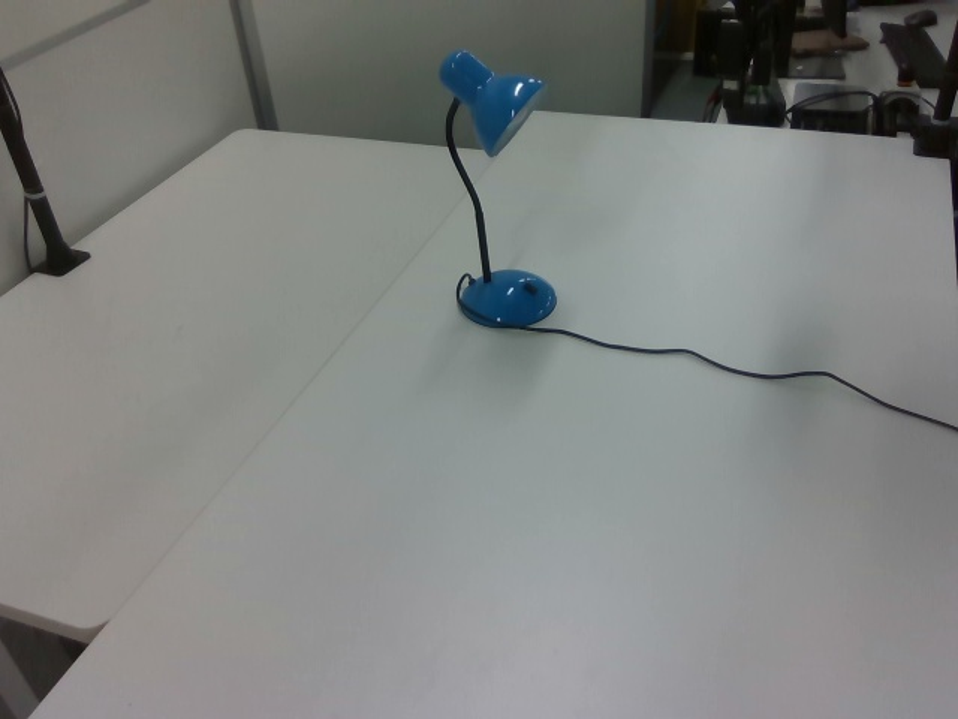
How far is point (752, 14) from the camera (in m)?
1.007
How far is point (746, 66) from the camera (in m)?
1.027
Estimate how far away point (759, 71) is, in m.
1.112
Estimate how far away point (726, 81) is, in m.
1.038
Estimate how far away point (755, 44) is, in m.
1.021
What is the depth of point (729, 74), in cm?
101.4
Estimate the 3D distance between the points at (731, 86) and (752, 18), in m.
0.074
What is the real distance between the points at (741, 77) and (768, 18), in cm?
7.9
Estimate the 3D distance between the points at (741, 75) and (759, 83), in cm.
10.8
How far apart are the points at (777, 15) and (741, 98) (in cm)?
12.6
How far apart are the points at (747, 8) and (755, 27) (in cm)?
2.8
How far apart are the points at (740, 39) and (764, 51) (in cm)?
12.3
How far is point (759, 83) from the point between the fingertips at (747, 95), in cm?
4.3
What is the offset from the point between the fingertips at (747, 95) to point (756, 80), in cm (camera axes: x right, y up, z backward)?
1.9, 2.7, -2.8
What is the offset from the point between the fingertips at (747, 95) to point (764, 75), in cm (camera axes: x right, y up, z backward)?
2.6, 3.0, -2.1
